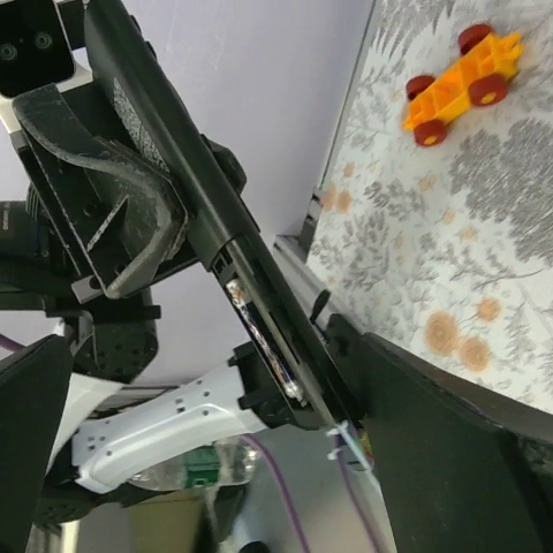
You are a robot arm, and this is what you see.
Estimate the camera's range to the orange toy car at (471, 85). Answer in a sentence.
The camera depth at the orange toy car at (471, 85) is 0.389 m.
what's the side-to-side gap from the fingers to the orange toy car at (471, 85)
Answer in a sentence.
Lining my fingers up with the orange toy car at (471, 85) takes a sideways move of 0.204 m right.
